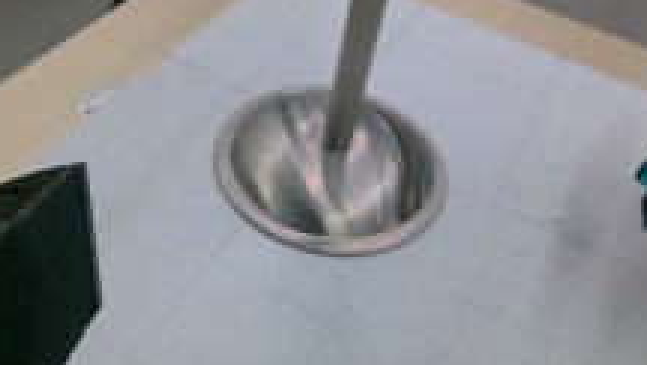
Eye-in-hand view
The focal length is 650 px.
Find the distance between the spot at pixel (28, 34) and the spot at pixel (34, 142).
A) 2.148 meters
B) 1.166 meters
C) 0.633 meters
B) 1.166 meters
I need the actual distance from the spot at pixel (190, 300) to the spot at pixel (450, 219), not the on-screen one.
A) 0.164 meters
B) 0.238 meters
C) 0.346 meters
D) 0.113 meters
A) 0.164 meters
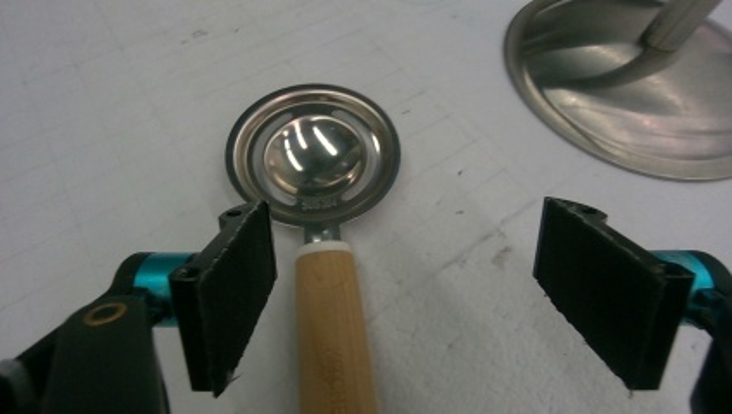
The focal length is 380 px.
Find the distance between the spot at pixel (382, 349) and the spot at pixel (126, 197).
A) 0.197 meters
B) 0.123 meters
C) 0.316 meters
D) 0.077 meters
B) 0.123 meters
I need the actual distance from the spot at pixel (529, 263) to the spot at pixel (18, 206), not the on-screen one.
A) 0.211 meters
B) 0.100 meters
A) 0.211 meters
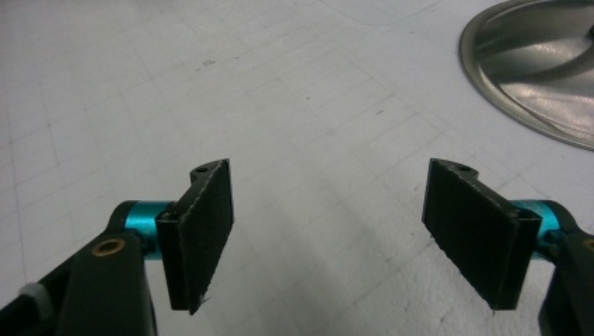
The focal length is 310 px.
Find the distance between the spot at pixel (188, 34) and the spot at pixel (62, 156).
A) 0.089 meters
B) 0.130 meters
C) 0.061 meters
B) 0.130 meters
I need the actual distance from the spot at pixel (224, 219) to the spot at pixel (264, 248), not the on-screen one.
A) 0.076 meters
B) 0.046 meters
B) 0.046 meters
